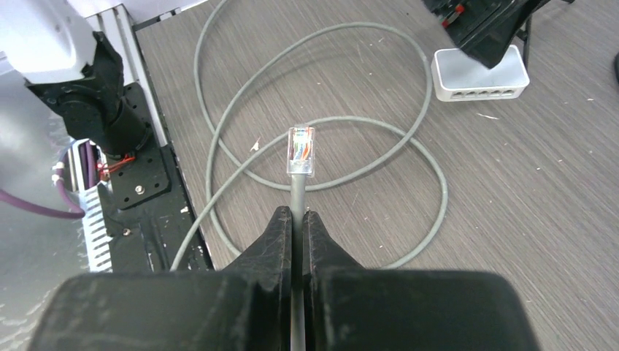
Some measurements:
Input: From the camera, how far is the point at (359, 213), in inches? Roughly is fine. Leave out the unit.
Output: 14
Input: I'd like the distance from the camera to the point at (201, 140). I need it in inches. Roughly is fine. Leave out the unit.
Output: 17
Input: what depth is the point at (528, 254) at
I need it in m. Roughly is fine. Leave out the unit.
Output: 0.32
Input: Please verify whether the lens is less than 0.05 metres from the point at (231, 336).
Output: Yes.
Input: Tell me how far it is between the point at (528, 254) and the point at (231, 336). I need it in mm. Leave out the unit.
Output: 371
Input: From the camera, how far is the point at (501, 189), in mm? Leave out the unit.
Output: 346
